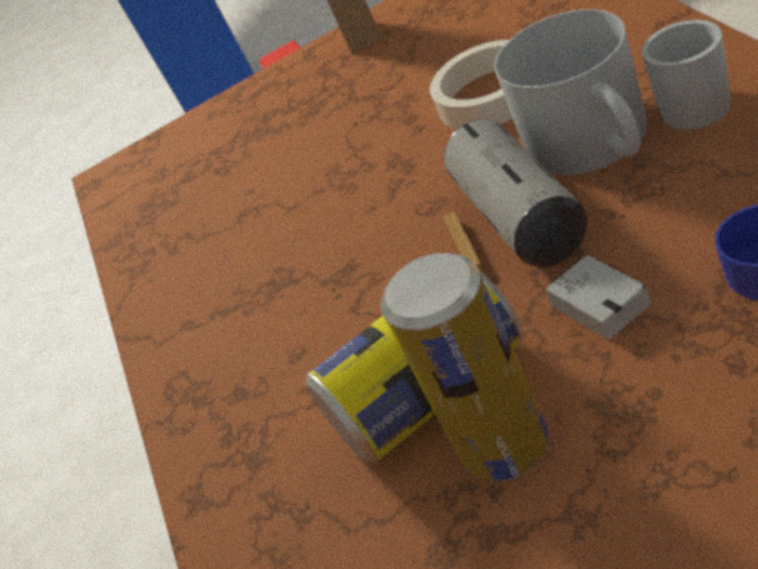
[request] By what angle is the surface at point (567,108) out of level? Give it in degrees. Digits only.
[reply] 89
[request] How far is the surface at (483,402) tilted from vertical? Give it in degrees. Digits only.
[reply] 0
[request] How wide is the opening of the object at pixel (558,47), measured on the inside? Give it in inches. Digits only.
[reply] 3.6
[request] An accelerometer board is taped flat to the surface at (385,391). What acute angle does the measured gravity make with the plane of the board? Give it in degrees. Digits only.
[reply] 36
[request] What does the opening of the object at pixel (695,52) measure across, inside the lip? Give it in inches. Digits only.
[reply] 1.9
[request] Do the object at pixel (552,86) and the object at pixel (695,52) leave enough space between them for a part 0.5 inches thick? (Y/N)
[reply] N.
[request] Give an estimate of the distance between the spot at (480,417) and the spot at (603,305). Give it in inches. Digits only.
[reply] 5.2
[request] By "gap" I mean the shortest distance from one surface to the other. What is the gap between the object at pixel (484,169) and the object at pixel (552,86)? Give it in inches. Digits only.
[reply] 0.3
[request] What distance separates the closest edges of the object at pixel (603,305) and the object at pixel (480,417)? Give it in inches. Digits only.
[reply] 2.6
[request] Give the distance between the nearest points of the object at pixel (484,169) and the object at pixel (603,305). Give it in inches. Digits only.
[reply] 0.8
